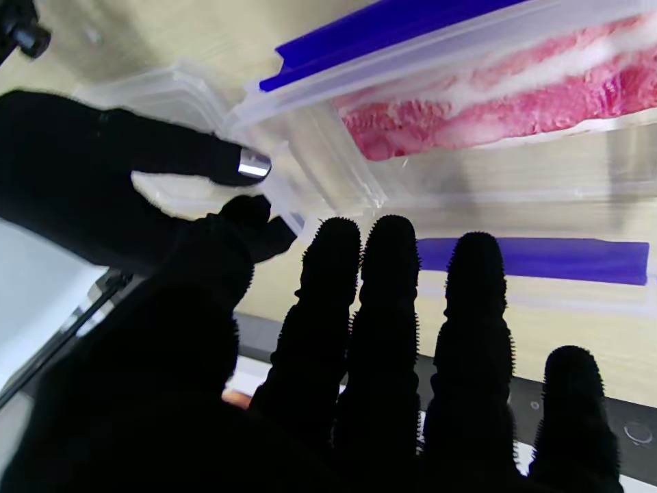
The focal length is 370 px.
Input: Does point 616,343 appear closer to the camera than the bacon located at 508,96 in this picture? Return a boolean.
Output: False
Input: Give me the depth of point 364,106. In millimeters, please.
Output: 207 mm
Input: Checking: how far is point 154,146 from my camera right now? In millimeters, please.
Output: 162 mm
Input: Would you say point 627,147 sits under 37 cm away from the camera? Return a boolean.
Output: True
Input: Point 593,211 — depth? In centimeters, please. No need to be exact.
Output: 20 cm
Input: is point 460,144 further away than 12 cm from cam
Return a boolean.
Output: True
